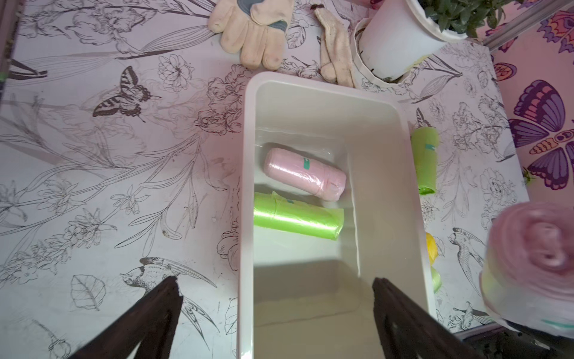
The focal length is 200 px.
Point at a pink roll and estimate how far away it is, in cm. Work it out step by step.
Pixel: (306, 174)
Endpoints: (266, 156), (343, 190)
Span in the image = √((343 - 266)² + (190 - 156)²) = 84 px
Physical span ≈ 13.7 cm
Depth = focal length × physical span / span in the image = 200 × 13.7 / 84 = 32.6 cm
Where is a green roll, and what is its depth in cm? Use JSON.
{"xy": [294, 217], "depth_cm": 29.4}
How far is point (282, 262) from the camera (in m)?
0.322
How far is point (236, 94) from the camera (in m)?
0.354
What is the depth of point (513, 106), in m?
0.617
